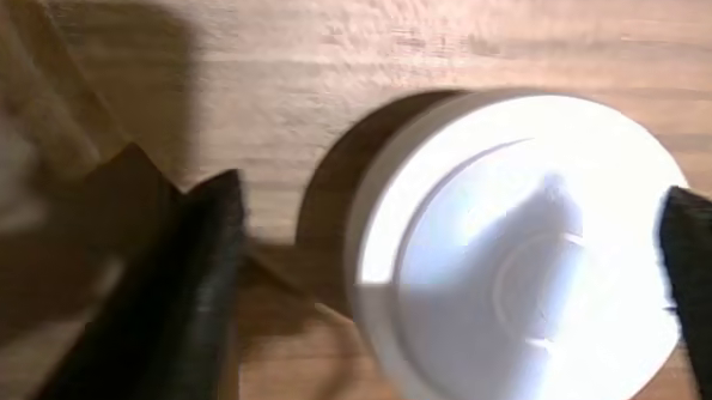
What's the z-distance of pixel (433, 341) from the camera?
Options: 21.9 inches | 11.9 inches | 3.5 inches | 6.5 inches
6.5 inches

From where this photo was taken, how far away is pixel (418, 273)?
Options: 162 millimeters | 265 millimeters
162 millimeters

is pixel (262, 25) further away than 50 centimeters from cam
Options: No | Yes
No

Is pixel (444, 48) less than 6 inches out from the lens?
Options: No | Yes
No

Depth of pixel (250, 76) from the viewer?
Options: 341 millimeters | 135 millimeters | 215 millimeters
215 millimeters

